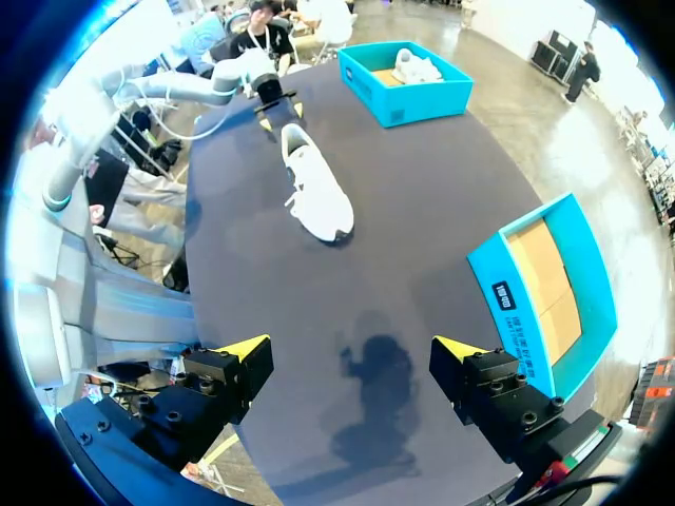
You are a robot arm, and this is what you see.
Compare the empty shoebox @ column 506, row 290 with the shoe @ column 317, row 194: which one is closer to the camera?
The empty shoebox
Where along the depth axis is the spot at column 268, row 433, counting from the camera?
0.355 m
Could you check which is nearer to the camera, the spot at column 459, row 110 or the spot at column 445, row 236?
The spot at column 445, row 236
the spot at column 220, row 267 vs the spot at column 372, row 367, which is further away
The spot at column 220, row 267
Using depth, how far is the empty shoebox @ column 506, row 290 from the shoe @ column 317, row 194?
0.391 m
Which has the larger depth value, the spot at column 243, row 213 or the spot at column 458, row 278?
The spot at column 243, row 213
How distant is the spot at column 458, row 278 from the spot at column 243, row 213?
0.524 m
